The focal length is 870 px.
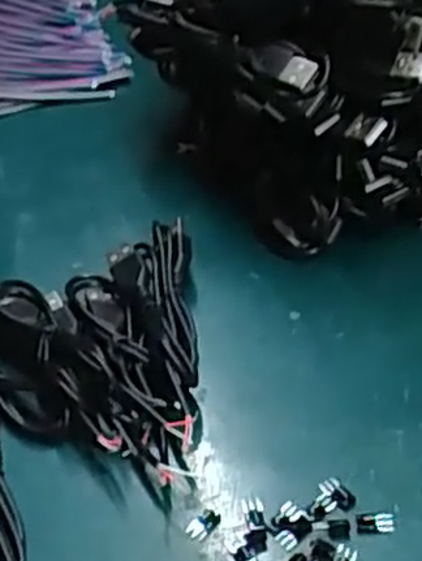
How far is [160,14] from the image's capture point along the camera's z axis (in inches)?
16.79

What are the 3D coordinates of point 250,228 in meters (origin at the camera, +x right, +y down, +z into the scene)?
(0.019, -0.025, 0.419)

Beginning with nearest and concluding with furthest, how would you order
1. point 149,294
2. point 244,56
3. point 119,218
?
point 149,294
point 244,56
point 119,218

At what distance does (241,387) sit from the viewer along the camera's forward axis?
13.48 inches

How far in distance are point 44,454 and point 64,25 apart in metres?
0.363

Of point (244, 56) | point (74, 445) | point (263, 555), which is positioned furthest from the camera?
point (244, 56)

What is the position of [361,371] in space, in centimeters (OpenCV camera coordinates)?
(5.9, 3.6, 34.4)

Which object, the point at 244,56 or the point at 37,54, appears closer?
the point at 244,56

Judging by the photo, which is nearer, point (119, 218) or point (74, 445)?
point (74, 445)

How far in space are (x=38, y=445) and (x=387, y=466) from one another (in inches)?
4.98

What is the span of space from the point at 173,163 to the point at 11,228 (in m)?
0.094

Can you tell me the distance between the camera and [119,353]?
0.339 meters

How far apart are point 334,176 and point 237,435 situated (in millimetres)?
133

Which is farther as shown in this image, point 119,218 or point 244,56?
point 119,218

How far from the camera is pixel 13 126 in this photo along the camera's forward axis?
496 millimetres

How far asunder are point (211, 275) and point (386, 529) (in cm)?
14.6

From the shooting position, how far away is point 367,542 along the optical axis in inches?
11.22

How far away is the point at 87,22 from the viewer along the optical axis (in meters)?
0.597

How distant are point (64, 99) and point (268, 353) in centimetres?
24.0

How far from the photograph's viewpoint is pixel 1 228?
1.378 ft

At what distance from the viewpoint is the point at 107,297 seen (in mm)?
371

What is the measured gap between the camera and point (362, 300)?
0.378 metres

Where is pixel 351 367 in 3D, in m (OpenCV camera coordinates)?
(0.055, 0.035, 0.347)
